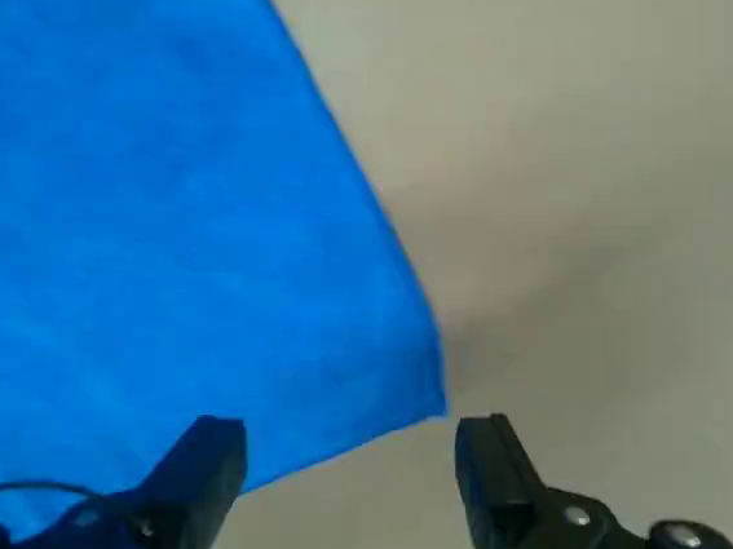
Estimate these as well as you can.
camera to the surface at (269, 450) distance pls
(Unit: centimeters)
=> 24.7 cm
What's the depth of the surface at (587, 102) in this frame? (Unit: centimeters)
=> 20.4 cm
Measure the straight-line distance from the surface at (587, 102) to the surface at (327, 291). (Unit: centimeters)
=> 13.7 cm
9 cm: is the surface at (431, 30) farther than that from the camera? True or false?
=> True
